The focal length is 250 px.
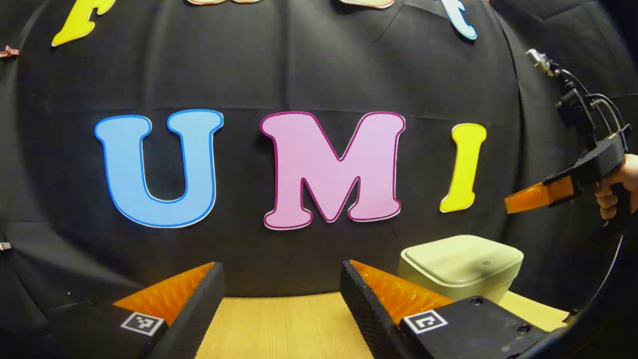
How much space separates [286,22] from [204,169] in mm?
455

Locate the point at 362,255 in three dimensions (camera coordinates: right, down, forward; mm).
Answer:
(128, 242, 656)

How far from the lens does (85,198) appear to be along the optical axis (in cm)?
41.1

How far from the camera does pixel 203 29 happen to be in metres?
0.443

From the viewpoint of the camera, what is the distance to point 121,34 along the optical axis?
1.234 feet

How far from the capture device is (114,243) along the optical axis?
469mm

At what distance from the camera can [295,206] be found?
56.4 cm

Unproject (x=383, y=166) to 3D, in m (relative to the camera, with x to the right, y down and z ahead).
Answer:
(0.162, -0.034, 0.601)

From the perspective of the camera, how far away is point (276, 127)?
511 mm

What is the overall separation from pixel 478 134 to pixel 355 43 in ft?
1.653

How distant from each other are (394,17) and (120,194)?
919 millimetres

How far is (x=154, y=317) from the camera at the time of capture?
0.221ft

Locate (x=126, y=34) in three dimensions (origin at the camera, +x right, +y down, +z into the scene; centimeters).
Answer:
(-48.7, -42.5, 38.0)

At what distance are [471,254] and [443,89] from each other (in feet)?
1.635

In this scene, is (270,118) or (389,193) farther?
(389,193)

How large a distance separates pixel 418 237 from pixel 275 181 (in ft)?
1.473

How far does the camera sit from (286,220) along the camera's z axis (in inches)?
22.30

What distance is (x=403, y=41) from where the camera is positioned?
1.858ft

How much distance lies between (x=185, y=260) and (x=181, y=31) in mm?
671

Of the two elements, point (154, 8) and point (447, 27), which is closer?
point (154, 8)

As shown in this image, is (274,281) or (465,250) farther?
(274,281)
